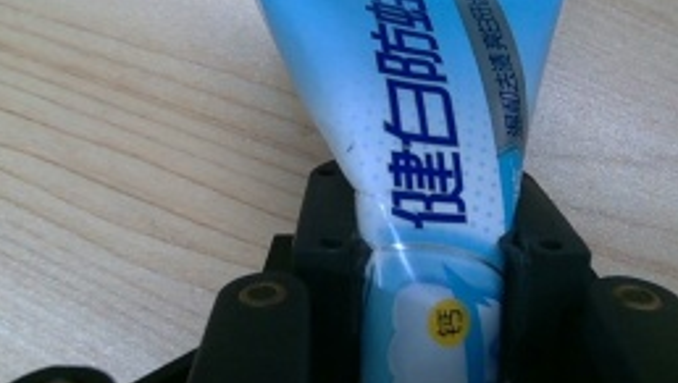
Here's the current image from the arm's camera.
The toothpaste tube @ column 406, row 95 lies at roughly 3.2 in from the camera.
The toothpaste tube @ column 406, row 95 and point column 356, row 150 are 0.4 in apart.
Point column 32, row 174 sits 4.8 in from the camera.
Judging by eye, point column 547, row 103 is 4.7 in from the camera.
Looking through the camera, point column 524, row 255 is about 3.0 in away.
Measured from the camera, the farther of point column 529, row 363 and point column 224, row 274 is point column 224, row 274.
The camera sees point column 356, row 150 at a depth of 3.2 in.
The camera depth at point column 293, row 331 is 2.6 in.
